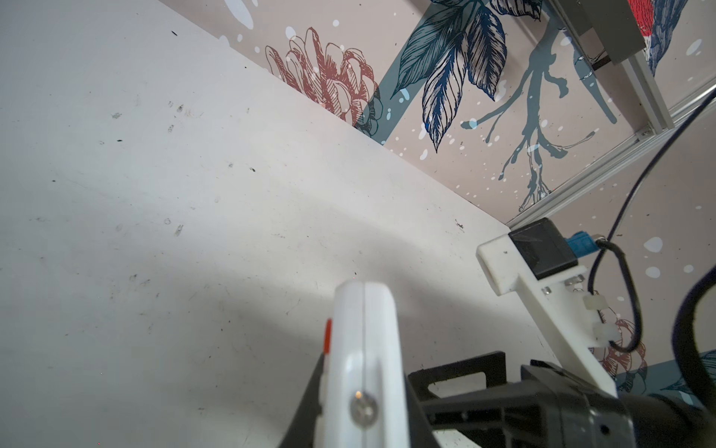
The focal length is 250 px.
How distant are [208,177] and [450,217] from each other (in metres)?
0.482

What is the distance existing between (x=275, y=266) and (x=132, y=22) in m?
0.346

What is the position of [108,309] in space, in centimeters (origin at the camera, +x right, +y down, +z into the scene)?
(-14.9, 5.1, 15.1)

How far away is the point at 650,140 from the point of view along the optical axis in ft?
2.083

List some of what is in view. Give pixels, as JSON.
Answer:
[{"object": "red button", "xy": [328, 335]}, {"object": "remote control", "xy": [364, 340]}]

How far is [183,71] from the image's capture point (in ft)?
1.042

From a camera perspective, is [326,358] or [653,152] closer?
[326,358]

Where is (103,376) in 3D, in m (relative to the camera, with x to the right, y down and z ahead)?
(-0.135, 0.079, 0.135)

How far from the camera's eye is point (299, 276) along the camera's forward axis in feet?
0.801

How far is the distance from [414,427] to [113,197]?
0.788ft

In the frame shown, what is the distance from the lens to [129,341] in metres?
0.148

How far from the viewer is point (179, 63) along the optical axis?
1.055ft

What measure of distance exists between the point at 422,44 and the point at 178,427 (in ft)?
1.963

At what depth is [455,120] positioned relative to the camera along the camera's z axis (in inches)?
23.86

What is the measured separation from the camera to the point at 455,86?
21.82 inches

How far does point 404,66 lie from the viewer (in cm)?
51.5

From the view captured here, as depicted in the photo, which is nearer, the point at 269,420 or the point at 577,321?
the point at 577,321

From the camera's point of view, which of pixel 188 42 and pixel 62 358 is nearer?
pixel 62 358
